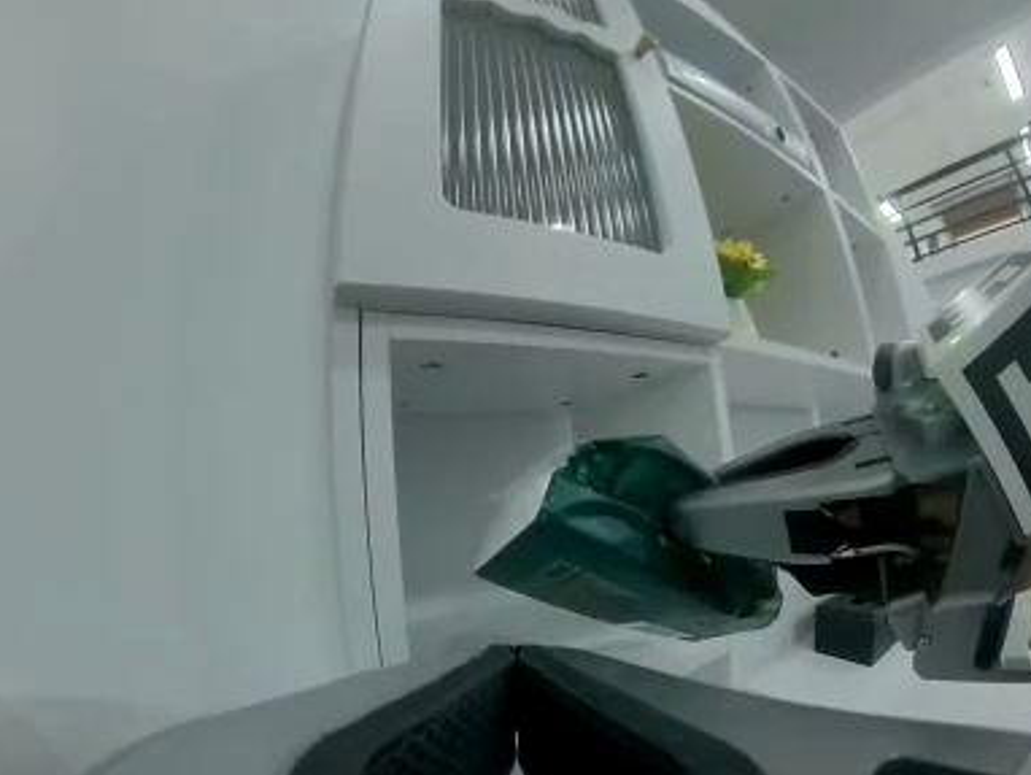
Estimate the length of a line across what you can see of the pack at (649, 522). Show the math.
Physical size ≈ 9.0 cm
Endpoints: (617, 621), (674, 449)
Apparent size = √((674 - 617)² + (621 - 449)²) = 181 px
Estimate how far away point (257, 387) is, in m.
0.189
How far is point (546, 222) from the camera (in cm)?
24.8
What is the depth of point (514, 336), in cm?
24.6
